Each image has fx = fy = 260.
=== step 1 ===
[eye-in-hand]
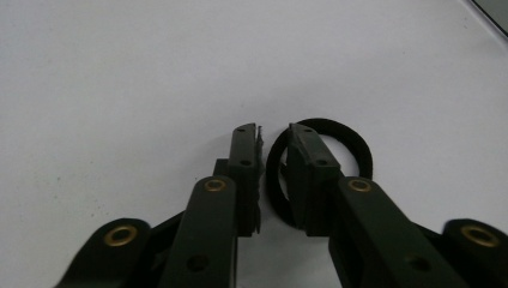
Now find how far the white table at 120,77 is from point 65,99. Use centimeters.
2.9 cm
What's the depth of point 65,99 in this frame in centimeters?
12.8 cm
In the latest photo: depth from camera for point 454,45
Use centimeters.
13.6 cm
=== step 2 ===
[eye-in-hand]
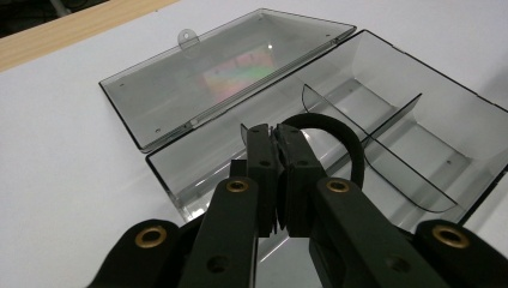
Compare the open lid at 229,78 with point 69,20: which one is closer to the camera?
The open lid at 229,78
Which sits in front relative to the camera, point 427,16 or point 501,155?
Point 501,155
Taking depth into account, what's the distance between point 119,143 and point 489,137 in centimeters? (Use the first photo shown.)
17.0 cm
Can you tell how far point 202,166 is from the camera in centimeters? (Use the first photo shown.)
11.5 cm
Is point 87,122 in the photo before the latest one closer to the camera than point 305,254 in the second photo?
Yes
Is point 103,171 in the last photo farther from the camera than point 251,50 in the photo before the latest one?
Yes
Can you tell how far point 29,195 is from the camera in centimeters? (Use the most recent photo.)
17.2 cm
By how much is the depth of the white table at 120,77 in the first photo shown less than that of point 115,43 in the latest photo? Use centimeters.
12.6 cm
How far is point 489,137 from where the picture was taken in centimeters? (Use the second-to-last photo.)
11.8 cm
